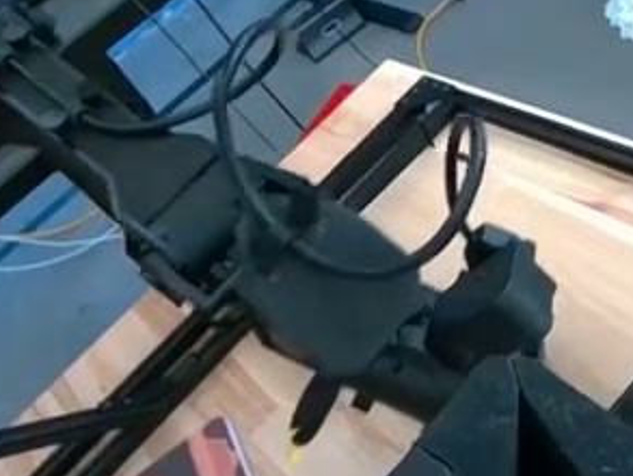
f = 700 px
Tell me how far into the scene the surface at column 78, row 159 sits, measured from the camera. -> about 0.40 m
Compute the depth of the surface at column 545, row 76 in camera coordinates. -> about 2.04 m
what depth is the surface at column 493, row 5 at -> about 2.39 m
